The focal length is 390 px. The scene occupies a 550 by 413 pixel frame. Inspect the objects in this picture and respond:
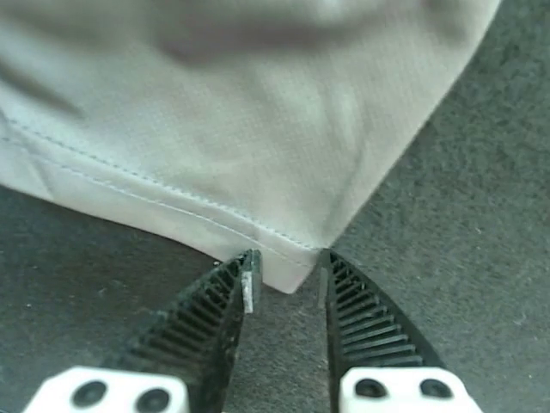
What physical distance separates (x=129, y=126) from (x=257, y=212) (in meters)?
0.05

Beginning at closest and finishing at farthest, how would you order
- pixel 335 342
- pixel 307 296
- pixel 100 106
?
pixel 335 342 → pixel 100 106 → pixel 307 296

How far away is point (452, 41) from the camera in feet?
0.34

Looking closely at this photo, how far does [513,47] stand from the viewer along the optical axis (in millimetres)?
104

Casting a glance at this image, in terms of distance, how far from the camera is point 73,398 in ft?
0.24

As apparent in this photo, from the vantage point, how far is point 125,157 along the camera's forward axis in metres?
0.12

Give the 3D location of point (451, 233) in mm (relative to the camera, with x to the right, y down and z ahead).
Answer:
(60, 11, 129)

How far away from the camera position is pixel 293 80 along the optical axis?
10.8 cm

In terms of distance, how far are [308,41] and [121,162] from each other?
2.58 inches

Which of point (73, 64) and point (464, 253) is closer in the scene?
point (73, 64)

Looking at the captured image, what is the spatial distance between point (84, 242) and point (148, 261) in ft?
0.07

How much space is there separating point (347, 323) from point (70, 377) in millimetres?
61

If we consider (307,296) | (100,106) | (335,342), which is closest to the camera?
(335,342)

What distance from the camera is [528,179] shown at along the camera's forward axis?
0.393 ft

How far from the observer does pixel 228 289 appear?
11.2 cm

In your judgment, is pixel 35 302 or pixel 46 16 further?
pixel 35 302

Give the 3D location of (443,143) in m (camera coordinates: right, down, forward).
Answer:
(0.051, -0.017, 0.116)

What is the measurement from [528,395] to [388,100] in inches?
5.60

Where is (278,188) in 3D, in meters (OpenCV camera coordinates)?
(0.003, -0.004, 0.122)

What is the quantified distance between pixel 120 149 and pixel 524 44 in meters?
0.12

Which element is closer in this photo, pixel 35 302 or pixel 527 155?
pixel 527 155

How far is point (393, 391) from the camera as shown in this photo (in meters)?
0.07

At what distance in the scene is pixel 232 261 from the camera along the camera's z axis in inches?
4.77
